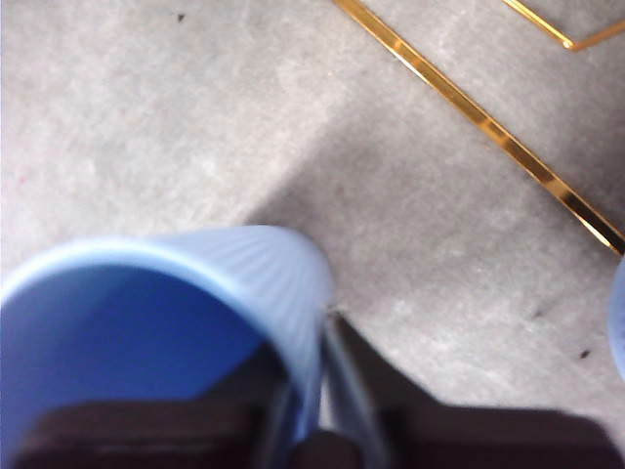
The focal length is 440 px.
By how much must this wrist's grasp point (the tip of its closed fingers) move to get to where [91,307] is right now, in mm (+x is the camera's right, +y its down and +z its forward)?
(-69, -8, 8)

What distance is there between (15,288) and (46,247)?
13.2 centimetres

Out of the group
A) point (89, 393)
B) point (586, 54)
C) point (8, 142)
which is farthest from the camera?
point (8, 142)

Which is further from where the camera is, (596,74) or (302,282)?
(596,74)

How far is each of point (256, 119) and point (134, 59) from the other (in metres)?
0.06

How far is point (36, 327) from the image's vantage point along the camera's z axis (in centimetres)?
11.2

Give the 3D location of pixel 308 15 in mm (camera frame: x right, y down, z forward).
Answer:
(-5, -87, 177)

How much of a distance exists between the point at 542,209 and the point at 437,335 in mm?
67

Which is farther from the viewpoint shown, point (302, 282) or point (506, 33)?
point (506, 33)

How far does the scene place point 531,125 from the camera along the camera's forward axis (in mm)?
170

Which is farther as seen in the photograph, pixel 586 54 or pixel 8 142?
pixel 8 142

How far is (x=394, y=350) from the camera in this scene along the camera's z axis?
196mm

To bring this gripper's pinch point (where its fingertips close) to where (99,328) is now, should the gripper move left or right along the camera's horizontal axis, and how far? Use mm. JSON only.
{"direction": "left", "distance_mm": 69}

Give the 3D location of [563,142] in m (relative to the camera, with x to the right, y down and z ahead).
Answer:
(0.093, -0.035, 0.169)

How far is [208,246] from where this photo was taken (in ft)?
0.39

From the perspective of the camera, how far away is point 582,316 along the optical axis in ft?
0.59

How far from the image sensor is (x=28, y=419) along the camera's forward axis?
111mm

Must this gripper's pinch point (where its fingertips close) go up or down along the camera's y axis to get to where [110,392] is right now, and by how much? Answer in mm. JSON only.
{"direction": "down", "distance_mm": 18}

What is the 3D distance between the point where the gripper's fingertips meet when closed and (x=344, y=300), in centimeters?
7.4

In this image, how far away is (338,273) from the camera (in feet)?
0.64

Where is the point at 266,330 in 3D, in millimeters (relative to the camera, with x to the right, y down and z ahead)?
(-12, 21, 95)

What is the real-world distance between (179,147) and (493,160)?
133mm

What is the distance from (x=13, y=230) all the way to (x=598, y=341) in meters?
0.27

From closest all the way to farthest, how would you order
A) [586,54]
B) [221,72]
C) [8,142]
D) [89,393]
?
1. [89,393]
2. [586,54]
3. [221,72]
4. [8,142]

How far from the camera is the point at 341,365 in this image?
0.10 meters

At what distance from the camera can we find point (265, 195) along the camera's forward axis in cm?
19.3
